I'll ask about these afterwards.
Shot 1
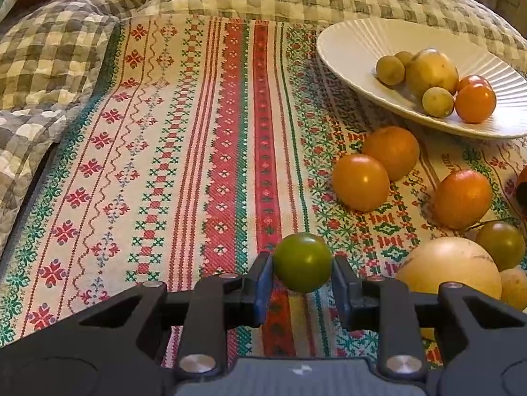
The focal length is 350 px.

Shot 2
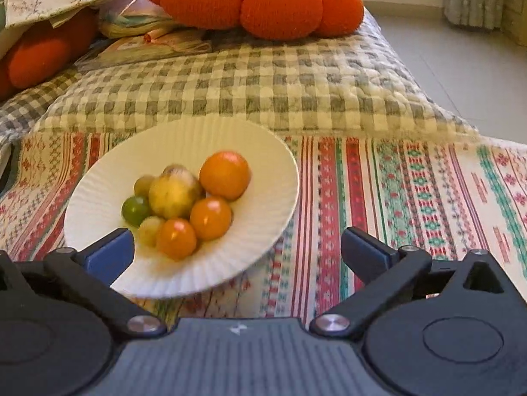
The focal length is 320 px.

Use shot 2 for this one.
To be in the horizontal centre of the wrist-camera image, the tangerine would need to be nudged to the right.
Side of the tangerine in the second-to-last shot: right.
